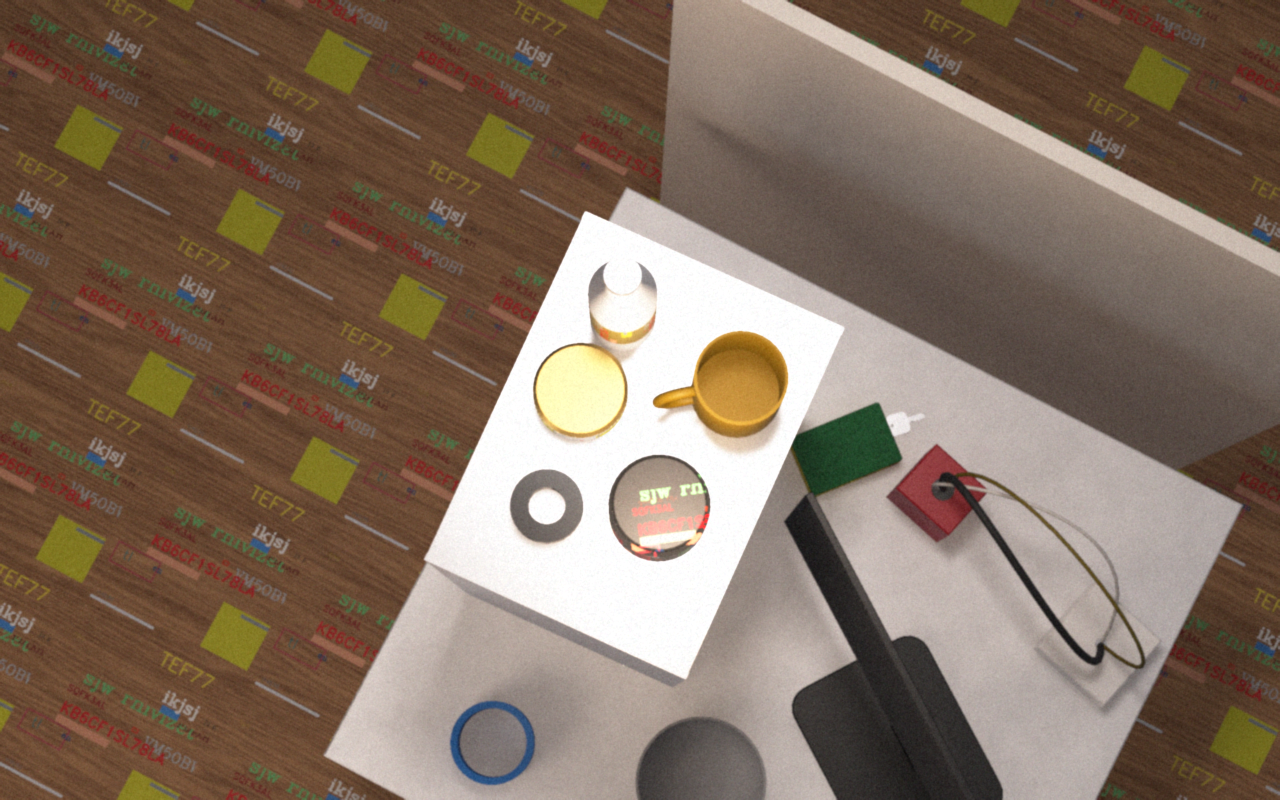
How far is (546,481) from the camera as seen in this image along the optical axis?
238.2cm

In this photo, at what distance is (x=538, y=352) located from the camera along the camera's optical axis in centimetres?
241.5

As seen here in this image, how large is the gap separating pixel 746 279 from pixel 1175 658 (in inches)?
44.66

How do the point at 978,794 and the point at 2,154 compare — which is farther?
the point at 2,154

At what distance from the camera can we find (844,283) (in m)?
3.67

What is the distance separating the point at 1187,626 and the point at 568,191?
109.0 cm

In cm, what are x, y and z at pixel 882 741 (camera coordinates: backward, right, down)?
(-301.3, 27.0, 38.0)

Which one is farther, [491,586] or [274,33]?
[274,33]

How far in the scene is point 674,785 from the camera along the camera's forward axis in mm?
3012

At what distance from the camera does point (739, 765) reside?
3010 mm

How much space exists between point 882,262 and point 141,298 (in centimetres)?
114.7

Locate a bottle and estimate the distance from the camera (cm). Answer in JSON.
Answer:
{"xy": [622, 303], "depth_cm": 223.6}

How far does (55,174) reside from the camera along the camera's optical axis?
394.0 cm

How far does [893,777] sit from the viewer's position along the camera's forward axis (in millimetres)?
3008

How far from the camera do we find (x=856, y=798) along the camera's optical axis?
118.32 inches

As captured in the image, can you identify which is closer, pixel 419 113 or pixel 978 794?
pixel 978 794

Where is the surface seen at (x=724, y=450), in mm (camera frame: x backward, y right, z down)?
(-2406, 75, 45)

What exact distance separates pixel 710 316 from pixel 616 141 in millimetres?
1564

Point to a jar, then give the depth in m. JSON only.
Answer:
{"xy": [659, 507], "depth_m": 2.295}
